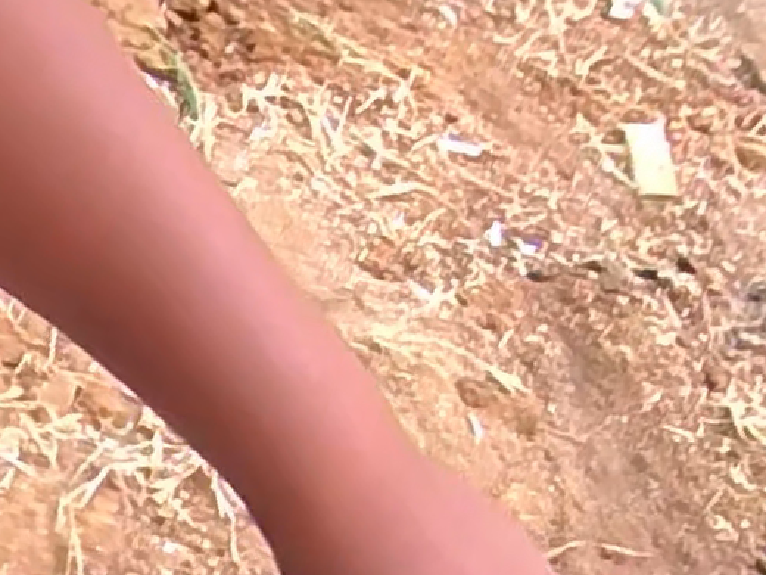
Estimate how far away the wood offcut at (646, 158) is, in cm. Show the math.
Opposite edges: (642, 123), (660, 197)
Actual size ≈ 7.1 cm
Size in pixels = sqrt((660 - 642)^2 + (197 - 123)^2) = 76 px
Focal length ≈ 1050 px
Distance from the camera = focal length * actual size / size in pixels = 1050 * 7.1 / 76 = 98.1 cm
